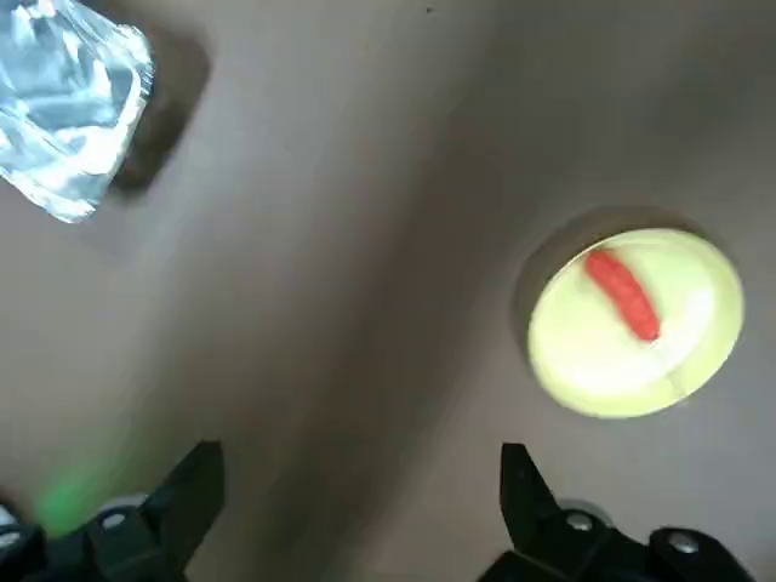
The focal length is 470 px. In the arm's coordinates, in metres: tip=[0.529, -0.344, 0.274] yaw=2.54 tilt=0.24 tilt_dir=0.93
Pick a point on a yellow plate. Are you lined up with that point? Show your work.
Yellow plate: at (597, 369)
Spot straight below the gripper: (388, 244)
Error right in the picture ≈ 0.201 m
Error up in the picture ≈ -0.123 m
Picture right, in the arm's axes = (cos(yaw), sin(yaw)) = (cos(2.54), sin(2.54)) = (-0.824, 0.566)
Picture up, in the arm's axes = (-sin(yaw), cos(yaw)) = (-0.566, -0.824)
Move = error right × picture right + error up × picture up = 0.201 × (-0.824, 0.566) + (-0.123) × (-0.566, -0.824) = (-0.096, 0.215) m
Target = tip + move = (0.529, -0.344) + (-0.096, 0.215) = (0.433, -0.129) m
Length of the move = √((-0.096)² + 0.215²) = 0.235 m
Lined up (within 0.02 m)? 0.235 ≥ 0.02, so no
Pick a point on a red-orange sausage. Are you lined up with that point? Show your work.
Red-orange sausage: at (615, 279)
Spot straight below the gripper: (388, 244)
Error right in the picture ≈ 0.193 m
Error up in the picture ≈ -0.024 m
Picture right, in the arm's axes = (cos(yaw), sin(yaw)) = (cos(2.54), sin(2.54)) = (-0.824, 0.566)
Picture up, in the arm's axes = (-sin(yaw), cos(yaw)) = (-0.566, -0.824)
Move = error right × picture right + error up × picture up = 0.193 × (-0.824, 0.566) + (-0.024) × (-0.566, -0.824) = (-0.145, 0.129) m
Target = tip + move = (0.529, -0.344) + (-0.145, 0.129) = (0.384, -0.215) m
Length of the move = √((-0.145)² + 0.129²) = 0.194 m
Lined up (within 0.02 m)? 0.194 ≥ 0.02, so no
